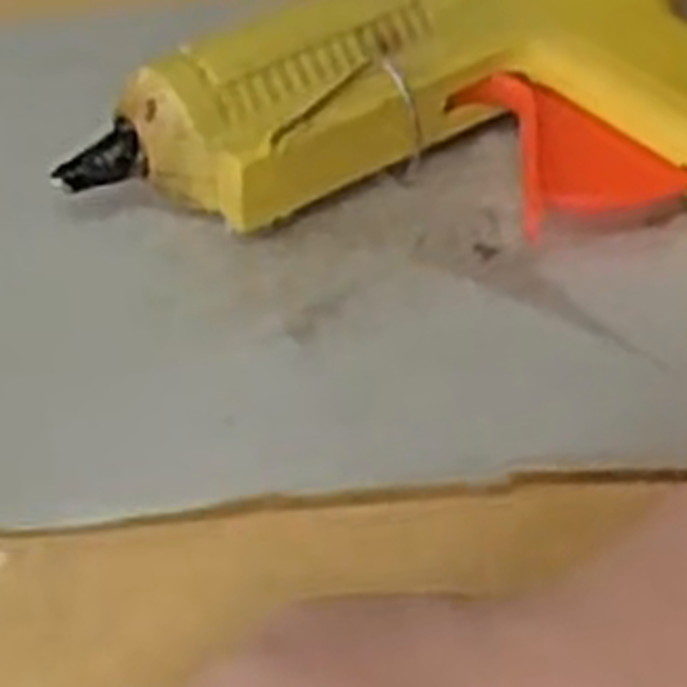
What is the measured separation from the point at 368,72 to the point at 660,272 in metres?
0.087

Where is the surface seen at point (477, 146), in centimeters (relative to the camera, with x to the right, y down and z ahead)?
(3.6, -5.3, 43.6)

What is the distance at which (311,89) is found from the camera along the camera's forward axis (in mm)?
401

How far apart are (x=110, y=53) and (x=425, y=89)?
9.6cm

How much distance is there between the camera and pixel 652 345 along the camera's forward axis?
389mm

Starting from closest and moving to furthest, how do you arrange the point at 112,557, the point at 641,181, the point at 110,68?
the point at 112,557 < the point at 641,181 < the point at 110,68

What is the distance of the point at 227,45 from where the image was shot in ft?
1.312

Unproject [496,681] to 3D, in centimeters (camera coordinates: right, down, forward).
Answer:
(2.4, 5.2, 26.2)

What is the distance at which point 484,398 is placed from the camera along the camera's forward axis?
0.374 m

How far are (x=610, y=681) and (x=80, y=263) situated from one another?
0.195 metres

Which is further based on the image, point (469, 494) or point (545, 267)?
point (545, 267)

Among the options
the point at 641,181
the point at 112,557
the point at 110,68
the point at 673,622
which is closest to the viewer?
the point at 673,622

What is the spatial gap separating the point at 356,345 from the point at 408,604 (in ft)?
0.356

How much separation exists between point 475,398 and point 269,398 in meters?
0.047

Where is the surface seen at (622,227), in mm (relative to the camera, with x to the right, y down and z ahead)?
(70, -29, 413)

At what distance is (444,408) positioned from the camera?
0.372 metres

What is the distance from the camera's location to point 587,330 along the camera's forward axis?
15.44 inches

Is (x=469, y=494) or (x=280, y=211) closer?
(x=469, y=494)

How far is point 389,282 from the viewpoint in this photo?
403 millimetres

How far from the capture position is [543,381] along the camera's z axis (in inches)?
14.94

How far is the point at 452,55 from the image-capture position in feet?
1.356

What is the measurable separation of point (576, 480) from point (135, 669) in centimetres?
10.2
